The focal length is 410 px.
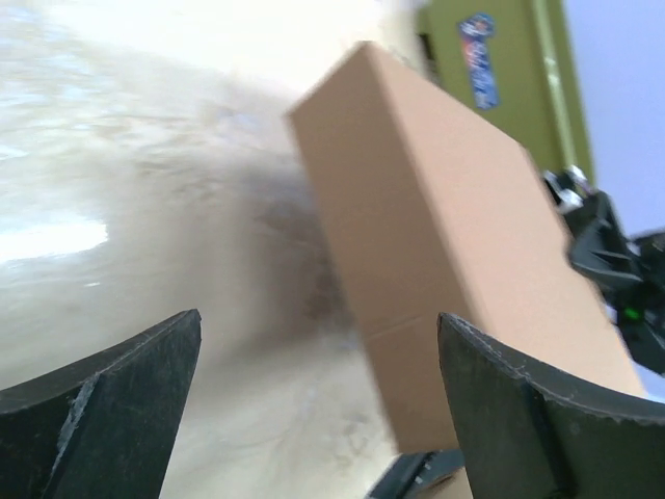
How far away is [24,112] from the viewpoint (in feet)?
0.660

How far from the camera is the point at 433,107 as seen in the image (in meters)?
0.224

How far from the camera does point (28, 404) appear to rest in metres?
0.068

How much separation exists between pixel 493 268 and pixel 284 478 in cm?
22.2

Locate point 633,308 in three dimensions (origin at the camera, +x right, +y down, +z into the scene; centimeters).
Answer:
(32.3, 6.1, 44.0)

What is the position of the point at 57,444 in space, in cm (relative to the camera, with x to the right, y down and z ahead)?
(-5.1, 3.4, 7.2)

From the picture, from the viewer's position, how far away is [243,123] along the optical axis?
1.028 feet

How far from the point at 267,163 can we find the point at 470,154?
0.533 feet

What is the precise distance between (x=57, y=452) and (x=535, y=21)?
602mm

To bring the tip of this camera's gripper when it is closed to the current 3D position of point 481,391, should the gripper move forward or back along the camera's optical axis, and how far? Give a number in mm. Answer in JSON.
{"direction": "back", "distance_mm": 46}

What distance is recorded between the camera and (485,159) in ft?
0.862

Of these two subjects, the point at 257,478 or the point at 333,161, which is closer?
the point at 333,161

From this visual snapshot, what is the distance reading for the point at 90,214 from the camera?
21.9 centimetres

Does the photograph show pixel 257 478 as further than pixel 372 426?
No

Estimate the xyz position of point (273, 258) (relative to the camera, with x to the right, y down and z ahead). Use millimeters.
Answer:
(-51, 4, 319)

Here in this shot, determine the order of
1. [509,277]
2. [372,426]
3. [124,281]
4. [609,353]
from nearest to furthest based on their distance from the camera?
[509,277] < [124,281] < [609,353] < [372,426]

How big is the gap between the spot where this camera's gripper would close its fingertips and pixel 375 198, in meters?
0.067

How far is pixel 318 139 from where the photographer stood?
20.6 centimetres

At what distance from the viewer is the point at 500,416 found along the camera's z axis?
3.59 inches

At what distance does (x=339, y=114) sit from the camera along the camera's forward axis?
0.651 ft

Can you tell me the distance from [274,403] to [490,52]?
0.512 meters

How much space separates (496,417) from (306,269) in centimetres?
26.1

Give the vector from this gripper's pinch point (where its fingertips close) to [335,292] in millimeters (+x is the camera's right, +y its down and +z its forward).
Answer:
(4, 12, 224)

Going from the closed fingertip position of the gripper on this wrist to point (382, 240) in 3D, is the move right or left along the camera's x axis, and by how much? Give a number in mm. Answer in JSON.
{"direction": "right", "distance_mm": 28}

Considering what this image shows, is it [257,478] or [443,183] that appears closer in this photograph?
[443,183]

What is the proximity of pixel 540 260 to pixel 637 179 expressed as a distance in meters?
0.606

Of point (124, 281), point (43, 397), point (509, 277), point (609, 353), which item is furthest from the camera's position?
point (609, 353)
